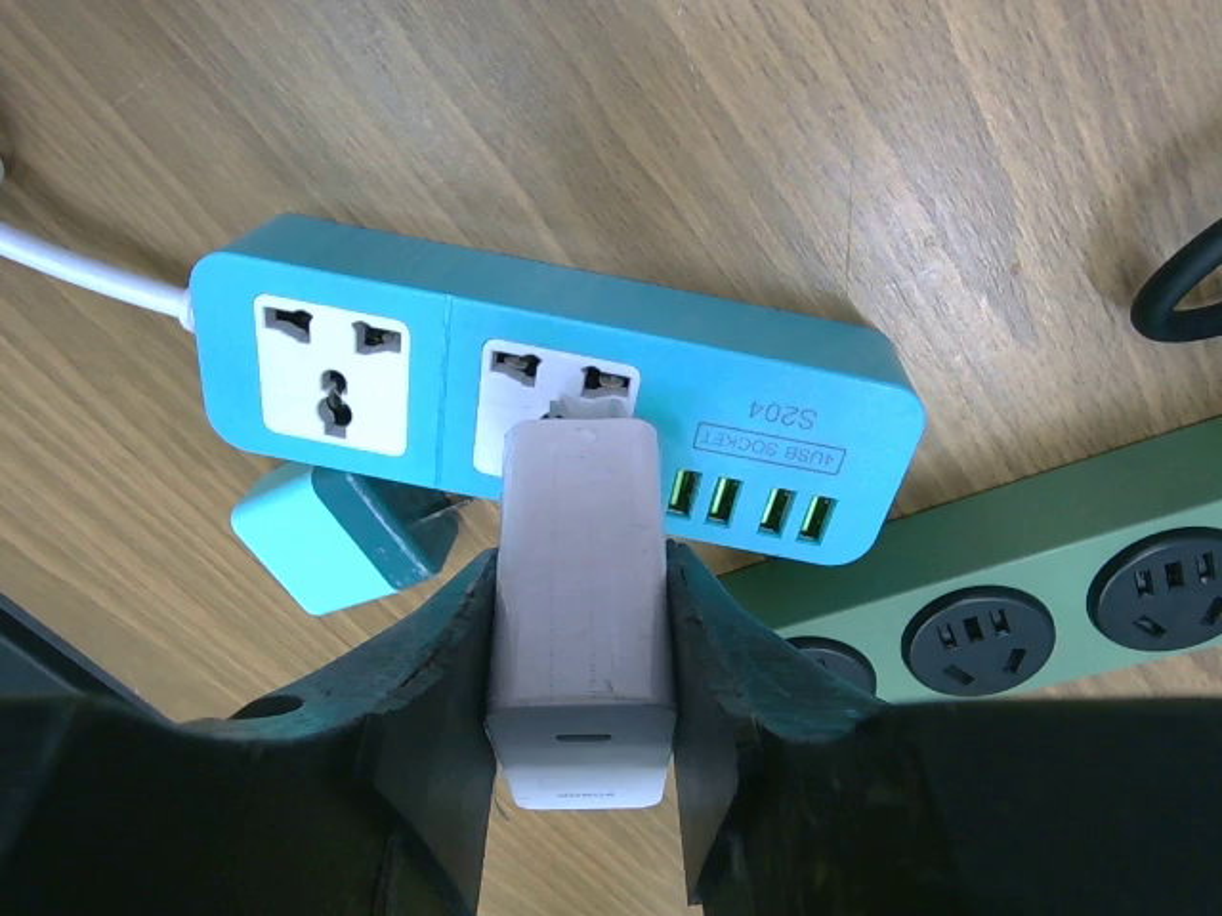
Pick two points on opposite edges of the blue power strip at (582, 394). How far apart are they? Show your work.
True span ~ 17.9 cm
Opposite edges: (154, 310), (911, 459)
Span in the image = sqrt((911 - 154)**2 + (459 - 310)**2) = 772 px
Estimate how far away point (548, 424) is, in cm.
14.2
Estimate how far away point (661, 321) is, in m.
0.16
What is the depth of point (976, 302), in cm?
17.3
